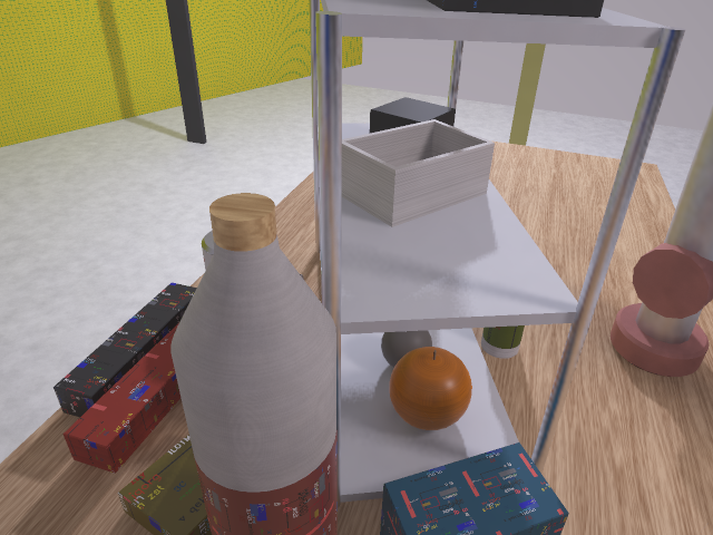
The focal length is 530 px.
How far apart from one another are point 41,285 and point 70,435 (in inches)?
78.21

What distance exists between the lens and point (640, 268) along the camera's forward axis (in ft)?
1.894

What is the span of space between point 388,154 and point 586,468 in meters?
0.365

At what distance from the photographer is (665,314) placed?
1.870ft

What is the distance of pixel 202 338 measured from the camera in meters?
0.266

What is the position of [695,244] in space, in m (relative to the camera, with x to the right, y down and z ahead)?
(0.356, -0.024, 0.534)

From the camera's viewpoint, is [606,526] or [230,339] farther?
[606,526]

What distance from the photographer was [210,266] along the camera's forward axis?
0.268 m

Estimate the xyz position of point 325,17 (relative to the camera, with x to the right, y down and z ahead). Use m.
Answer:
(-0.014, -0.118, 0.253)

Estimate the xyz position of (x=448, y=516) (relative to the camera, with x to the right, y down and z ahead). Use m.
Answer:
(0.066, 0.178, 0.377)

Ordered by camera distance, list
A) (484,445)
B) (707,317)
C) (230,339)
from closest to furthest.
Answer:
(230,339), (484,445), (707,317)

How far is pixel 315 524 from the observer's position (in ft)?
1.132

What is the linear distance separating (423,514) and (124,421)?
0.937 feet

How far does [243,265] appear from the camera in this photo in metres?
0.256

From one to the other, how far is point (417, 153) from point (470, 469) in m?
0.324

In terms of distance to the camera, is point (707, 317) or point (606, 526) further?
point (707, 317)

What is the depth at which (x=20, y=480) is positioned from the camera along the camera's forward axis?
49.0 centimetres

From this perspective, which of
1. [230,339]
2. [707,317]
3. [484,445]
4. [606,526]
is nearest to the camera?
[230,339]

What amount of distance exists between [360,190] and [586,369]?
34.9 centimetres

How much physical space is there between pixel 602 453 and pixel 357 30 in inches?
18.07

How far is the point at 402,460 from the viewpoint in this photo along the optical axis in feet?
1.616

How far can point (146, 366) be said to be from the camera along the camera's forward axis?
0.559 meters
